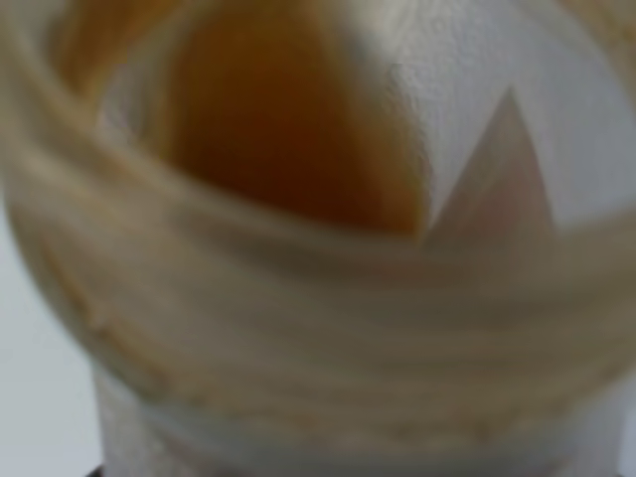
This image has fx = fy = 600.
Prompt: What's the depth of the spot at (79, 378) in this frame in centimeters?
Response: About 31.1 centimetres from the camera.

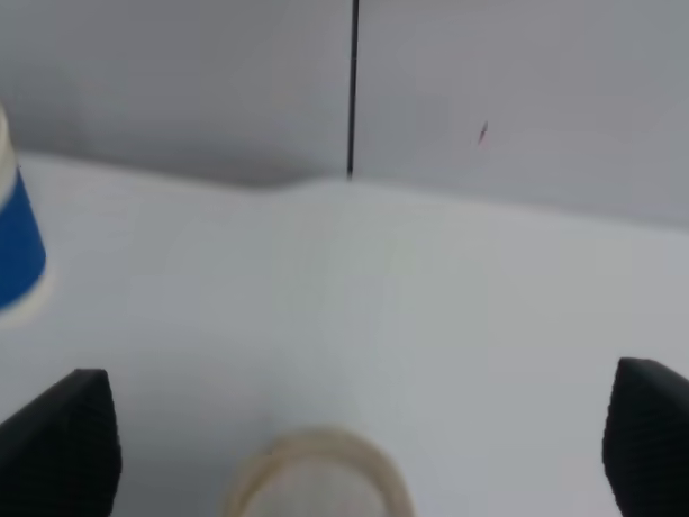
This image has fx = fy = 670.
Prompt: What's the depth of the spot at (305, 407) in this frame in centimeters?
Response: About 32.6 centimetres from the camera.

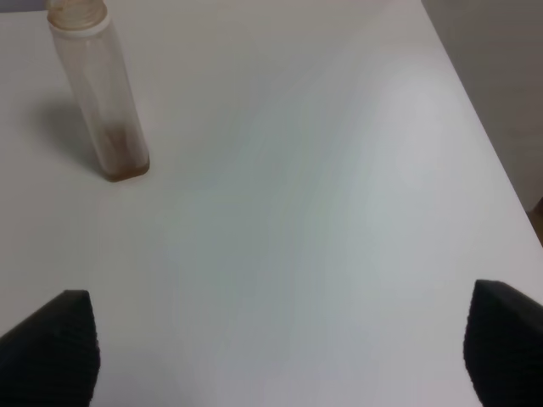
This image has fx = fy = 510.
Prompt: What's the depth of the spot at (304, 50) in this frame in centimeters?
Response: About 56.1 centimetres from the camera.

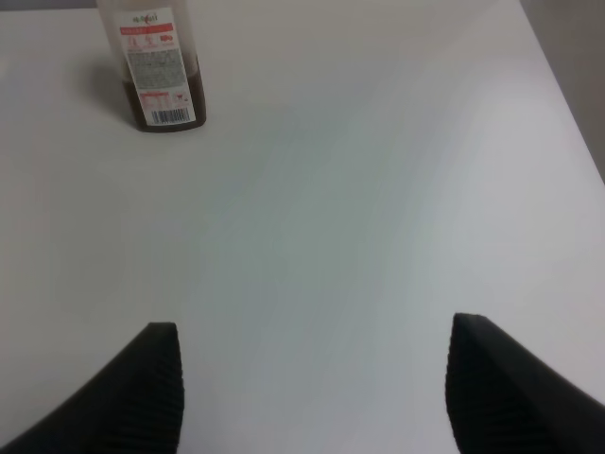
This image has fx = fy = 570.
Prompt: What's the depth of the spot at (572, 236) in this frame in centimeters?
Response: About 43.2 centimetres from the camera.

